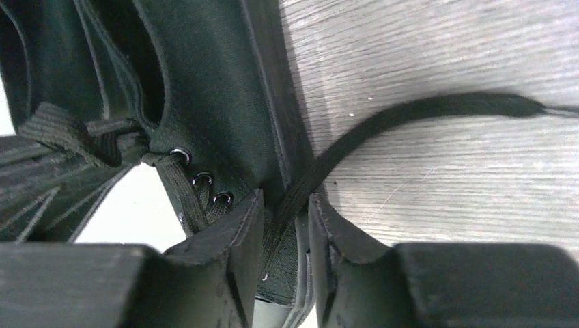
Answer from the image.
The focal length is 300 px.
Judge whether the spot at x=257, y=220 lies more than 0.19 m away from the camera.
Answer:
Nope
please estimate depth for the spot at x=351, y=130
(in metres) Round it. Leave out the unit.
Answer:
0.14
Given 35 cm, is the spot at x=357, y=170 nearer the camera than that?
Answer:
Yep
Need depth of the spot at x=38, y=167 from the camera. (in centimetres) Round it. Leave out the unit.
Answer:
10
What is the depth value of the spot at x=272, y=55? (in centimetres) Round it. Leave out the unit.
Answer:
13
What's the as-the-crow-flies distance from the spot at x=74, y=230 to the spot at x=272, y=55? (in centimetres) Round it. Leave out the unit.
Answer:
12
